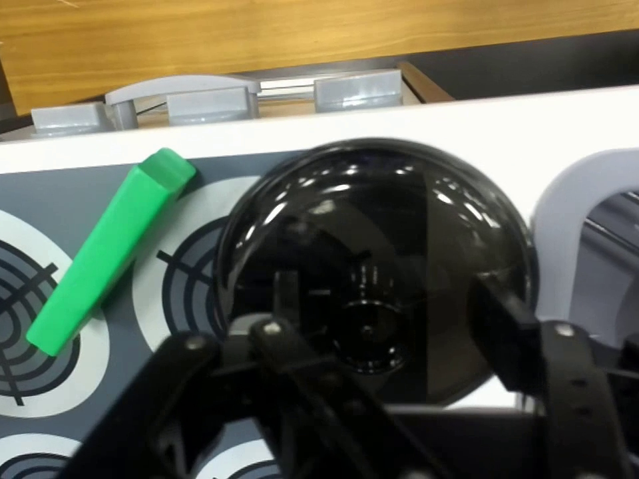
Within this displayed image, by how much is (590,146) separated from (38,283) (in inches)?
8.69

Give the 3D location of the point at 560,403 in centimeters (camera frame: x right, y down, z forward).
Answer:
(4.4, 3.0, 9.1)

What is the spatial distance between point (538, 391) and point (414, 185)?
81 mm

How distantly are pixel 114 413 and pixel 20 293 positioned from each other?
0.499ft

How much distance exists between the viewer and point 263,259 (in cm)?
17.3

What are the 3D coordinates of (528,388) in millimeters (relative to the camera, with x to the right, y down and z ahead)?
(55, 39, 130)

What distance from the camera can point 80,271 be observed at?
17.1cm

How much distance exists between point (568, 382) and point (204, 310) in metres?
0.145

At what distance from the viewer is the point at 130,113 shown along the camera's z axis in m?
0.292

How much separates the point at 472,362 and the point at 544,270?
44 mm

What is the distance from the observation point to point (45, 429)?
24.2 cm

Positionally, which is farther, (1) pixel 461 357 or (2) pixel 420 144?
(1) pixel 461 357

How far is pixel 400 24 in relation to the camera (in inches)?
25.01

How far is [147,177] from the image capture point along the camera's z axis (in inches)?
6.04

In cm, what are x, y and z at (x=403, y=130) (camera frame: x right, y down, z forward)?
(2.8, -3.7, 16.8)

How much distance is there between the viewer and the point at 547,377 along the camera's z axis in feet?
0.324

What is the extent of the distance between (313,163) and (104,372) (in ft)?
0.472

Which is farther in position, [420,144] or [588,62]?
[588,62]

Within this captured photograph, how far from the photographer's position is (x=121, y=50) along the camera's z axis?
2.183ft

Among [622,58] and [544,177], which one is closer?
[544,177]

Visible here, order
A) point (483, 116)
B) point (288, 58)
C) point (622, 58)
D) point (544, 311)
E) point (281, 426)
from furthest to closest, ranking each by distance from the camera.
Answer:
point (288, 58)
point (622, 58)
point (544, 311)
point (483, 116)
point (281, 426)

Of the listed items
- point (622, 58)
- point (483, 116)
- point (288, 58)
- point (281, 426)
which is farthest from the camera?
point (288, 58)

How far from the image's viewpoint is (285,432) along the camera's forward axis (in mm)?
105
